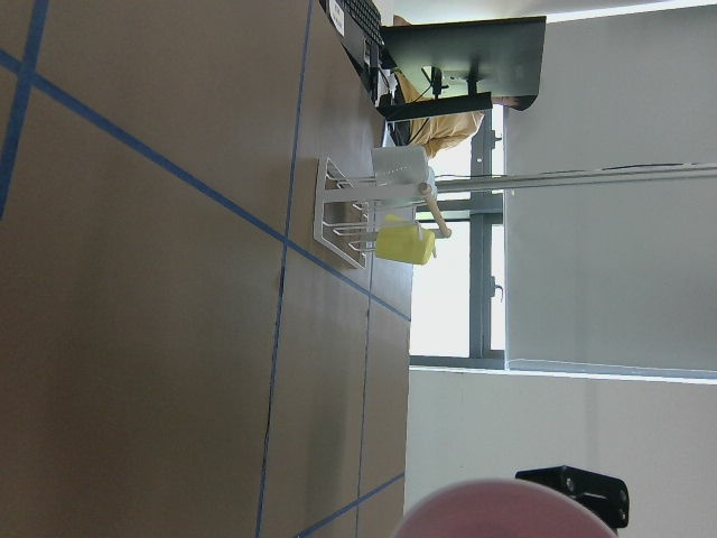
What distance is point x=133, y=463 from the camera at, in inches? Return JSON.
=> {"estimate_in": 17.0}
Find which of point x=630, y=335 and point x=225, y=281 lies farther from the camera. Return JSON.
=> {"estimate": "point x=630, y=335"}
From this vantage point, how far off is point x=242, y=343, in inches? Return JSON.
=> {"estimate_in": 23.5}
